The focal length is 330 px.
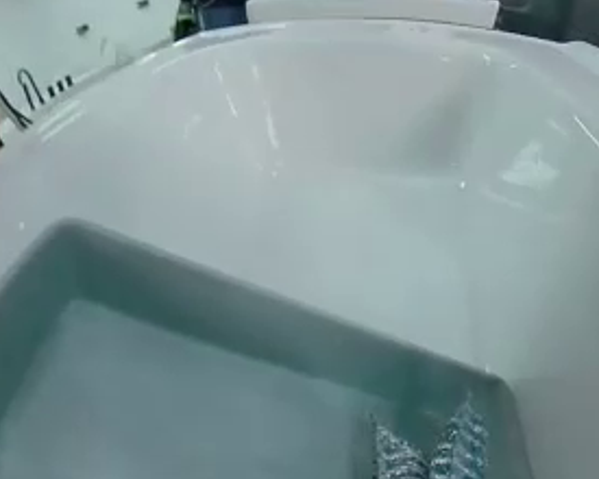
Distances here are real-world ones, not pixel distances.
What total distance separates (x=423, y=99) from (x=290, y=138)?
10.5 cm

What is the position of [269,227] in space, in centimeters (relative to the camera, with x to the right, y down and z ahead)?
(-1.9, -0.8, 23.0)

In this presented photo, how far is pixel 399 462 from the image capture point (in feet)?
0.270

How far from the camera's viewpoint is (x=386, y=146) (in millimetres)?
263

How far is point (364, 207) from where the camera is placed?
237 mm

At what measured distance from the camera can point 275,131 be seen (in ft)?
0.912

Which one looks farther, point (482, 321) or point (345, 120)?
point (345, 120)

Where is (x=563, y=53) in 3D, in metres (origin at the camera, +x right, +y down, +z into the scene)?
(0.195, -0.175, 0.218)

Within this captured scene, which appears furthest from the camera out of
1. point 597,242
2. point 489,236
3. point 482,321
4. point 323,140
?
point 323,140

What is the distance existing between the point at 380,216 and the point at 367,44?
0.140 metres

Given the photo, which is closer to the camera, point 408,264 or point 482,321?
point 482,321

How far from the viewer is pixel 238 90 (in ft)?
0.896

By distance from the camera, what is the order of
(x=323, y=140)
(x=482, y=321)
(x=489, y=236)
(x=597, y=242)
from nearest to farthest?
(x=597, y=242), (x=482, y=321), (x=489, y=236), (x=323, y=140)

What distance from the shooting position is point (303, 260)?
20.6 centimetres

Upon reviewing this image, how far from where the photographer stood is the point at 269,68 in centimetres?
27.5

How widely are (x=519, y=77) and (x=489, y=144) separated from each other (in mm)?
51

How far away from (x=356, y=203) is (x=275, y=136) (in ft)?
0.289

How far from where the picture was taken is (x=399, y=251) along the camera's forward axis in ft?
0.664

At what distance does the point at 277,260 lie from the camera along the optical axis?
0.208 metres

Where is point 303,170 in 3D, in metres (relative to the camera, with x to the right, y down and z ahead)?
(0.002, -0.053, 0.273)

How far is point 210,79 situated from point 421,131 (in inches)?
6.42

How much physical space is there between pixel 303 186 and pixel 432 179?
0.321 ft
